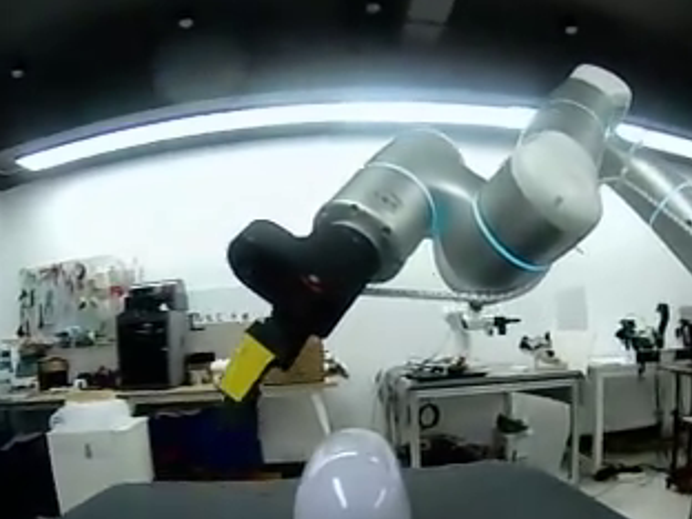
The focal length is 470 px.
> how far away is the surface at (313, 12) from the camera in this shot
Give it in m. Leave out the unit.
2.92
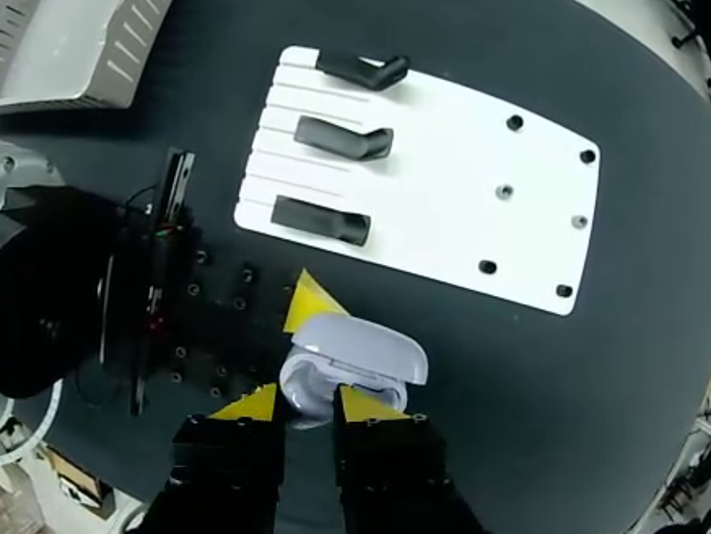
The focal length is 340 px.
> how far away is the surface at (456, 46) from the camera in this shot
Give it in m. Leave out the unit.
0.25
